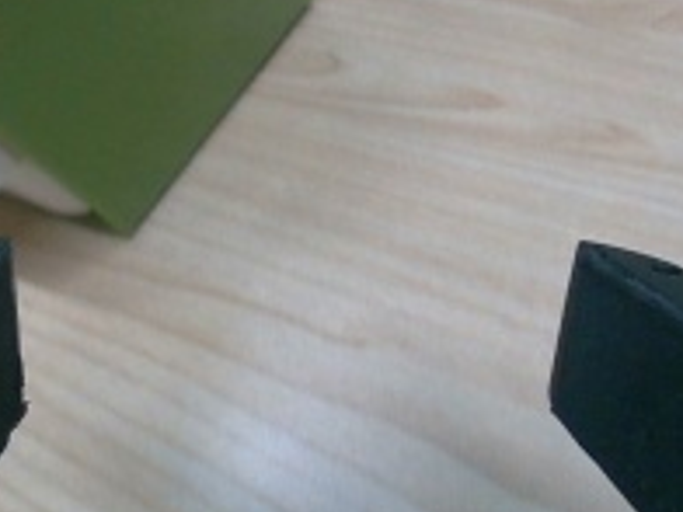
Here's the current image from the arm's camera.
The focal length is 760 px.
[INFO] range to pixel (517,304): 18.5 centimeters.
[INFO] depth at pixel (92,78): 15.7 centimeters.
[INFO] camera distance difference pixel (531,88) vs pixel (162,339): 6.1 centimeters.
